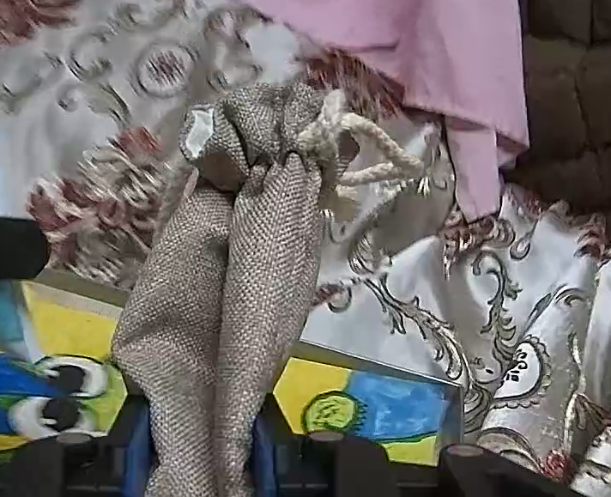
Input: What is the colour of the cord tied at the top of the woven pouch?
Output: The cord is cream-coloured.
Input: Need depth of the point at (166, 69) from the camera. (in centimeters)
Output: 57.7 centimeters or so.
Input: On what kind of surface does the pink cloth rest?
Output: The pink cloth rests on a patterned fabric with floral and scroll designs.
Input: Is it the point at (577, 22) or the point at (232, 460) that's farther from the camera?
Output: My answer is the point at (577, 22).
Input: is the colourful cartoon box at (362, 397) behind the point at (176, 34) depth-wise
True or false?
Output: false
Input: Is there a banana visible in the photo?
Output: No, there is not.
